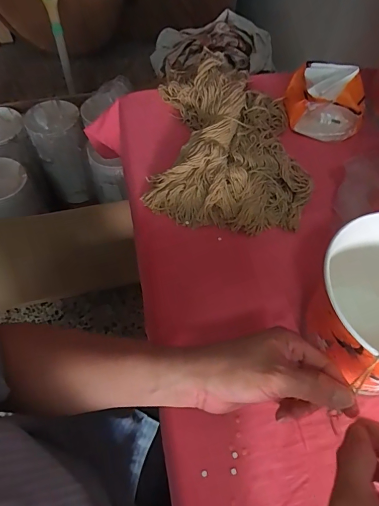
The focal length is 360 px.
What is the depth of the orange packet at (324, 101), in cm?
60.4
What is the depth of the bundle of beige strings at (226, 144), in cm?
56.8
